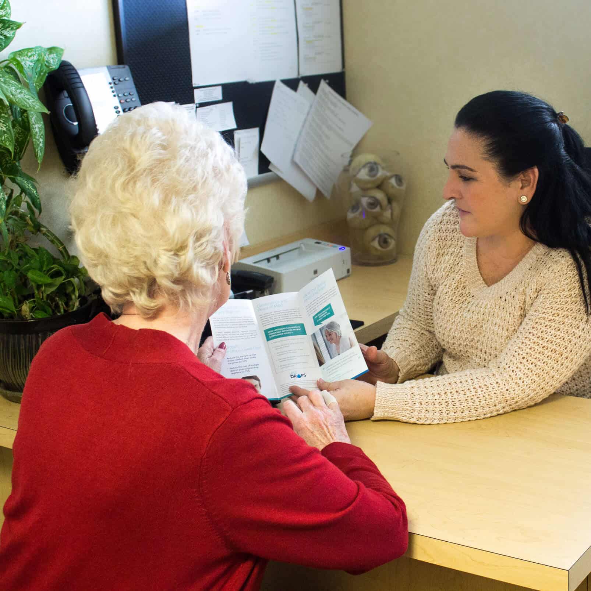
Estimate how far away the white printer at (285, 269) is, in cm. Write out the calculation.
Edge pixels: (239, 269), (336, 244)
Physical size parallel to the image plane ≈ 30.5 cm
Size in the image = √((336 − 239)² + (269 − 244)²) = 100 px
Focal length ≈ 730 px
Depth = focal length × physical size / size in the image = 730 × 30.5 / 100 = 222.7 cm
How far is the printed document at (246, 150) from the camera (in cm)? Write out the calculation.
Edge pixels: (246, 129), (248, 179)
Physical size parallel to the image plane ≈ 15.8 cm
Size in the image = √((248 − 246)² + (179 − 129)²) = 50 px
Depth = focal length × physical size / size in the image = 730 × 15.8 / 50 = 230.7 cm
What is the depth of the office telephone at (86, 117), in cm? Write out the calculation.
Edge pixels: (69, 62), (69, 174)
Physical size parallel to the image plane ≈ 25.6 cm
Size in the image = 174 − 62 = 112 px
Depth = focal length × physical size / size in the image = 730 × 25.6 / 112 = 166.9 cm
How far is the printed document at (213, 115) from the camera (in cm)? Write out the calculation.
Edge pixels: (197, 118), (233, 111)
Physical size parallel to the image plane ≈ 11.1 cm
Size in the image = √((233 − 197)² + (118 − 111)²) = 37 px
Depth = focal length × physical size / size in the image = 730 × 11.1 / 37 = 219.0 cm
